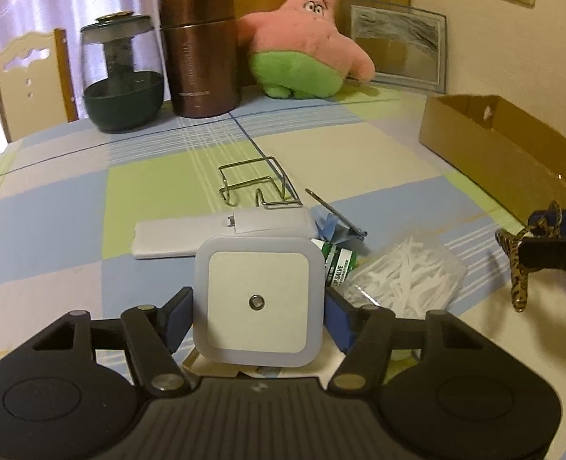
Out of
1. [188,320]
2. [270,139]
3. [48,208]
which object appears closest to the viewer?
[188,320]

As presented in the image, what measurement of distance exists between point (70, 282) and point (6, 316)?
0.07 meters

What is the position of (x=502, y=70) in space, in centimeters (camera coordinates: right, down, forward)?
(41.3, -28.5, 40.9)

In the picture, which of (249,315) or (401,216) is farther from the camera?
(401,216)

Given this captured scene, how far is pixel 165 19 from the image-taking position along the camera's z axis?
32.2 centimetres

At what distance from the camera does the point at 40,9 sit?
0.68 m

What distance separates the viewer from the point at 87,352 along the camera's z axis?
0.06 meters

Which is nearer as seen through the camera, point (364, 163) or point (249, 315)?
point (249, 315)

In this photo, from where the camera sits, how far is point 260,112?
0.42 m

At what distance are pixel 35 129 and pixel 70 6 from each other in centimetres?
53.7

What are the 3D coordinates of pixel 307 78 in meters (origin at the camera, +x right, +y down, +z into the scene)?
(0.039, -0.223, 0.421)

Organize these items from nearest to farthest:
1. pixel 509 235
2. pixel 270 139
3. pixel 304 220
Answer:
pixel 509 235
pixel 304 220
pixel 270 139

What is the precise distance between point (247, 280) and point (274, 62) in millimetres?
379

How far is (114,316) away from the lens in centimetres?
17.9

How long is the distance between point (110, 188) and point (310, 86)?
321 mm

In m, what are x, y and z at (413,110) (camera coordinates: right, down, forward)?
(0.221, -0.195, 0.460)

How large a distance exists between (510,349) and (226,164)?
312 mm

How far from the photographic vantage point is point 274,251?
142 millimetres

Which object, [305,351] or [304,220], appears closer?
[305,351]

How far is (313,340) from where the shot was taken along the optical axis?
0.436 ft

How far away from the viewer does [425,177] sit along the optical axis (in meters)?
0.31

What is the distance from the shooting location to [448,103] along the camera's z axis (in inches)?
13.75

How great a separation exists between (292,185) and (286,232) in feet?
0.26
